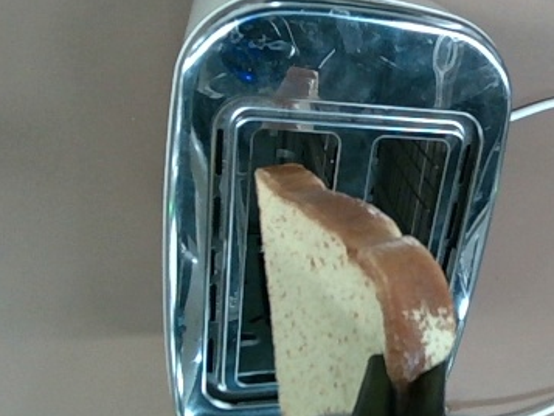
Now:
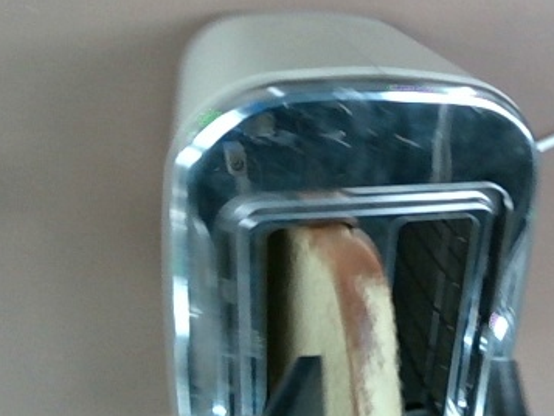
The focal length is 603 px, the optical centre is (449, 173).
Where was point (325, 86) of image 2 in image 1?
[322, 5]
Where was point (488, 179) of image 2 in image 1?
[463, 108]
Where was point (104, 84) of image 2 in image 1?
[122, 9]
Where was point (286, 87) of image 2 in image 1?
[286, 2]
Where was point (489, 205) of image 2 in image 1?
[462, 133]
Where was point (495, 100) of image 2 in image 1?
[478, 38]
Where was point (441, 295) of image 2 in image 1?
[414, 218]
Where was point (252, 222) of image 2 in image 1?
[243, 121]
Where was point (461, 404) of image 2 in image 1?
hidden
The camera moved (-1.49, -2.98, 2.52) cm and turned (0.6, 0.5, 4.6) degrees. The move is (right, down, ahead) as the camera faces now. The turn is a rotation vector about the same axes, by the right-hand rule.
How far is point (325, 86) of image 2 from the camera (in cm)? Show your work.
In image 1: (322, 5)
Lens distortion: small
With the camera's turn undone = (322, 5) rotated by (-0.6, -0.5, -4.6) degrees = (304, 22)
Shift in y = 22 - 86 = -64 px
Pixels from centre = 22 - 173 = -151 px
Depth = (focal length × move down - pixels from centre × move ahead) / shift = (603 × (-2.98) - (-151) × 2.52) / (-64) = (-1796.94 - (-380.52)) / (-64) = -1416.42 / (-64) = 22.1 cm
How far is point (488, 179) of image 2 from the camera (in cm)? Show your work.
In image 1: (463, 108)
Lens distortion: small
With the camera's turn undone = (463, 108) rotated by (-0.6, -0.5, -4.6) degrees = (453, 114)
Shift in y = 114 - 179 = -65 px
Pixels from centre = 114 - 173 = -59 px
Depth = (focal length × move down - pixels from centre × move ahead) / shift = (603 × (-2.98) - (-59) × 2.52) / (-65) = (-1796.94 - (-148.68)) / (-65) = -1648.26 / (-65) = 25.4 cm
